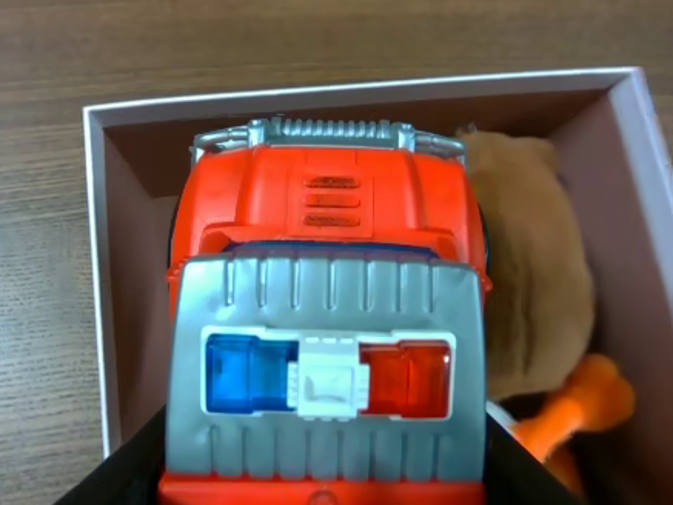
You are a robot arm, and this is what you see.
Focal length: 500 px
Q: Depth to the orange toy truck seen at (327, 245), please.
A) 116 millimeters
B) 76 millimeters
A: B
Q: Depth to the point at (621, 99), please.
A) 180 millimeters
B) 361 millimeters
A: A
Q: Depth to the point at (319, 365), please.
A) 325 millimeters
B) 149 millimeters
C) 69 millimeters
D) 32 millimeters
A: C
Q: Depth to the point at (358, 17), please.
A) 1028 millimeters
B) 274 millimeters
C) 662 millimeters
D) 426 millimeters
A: B
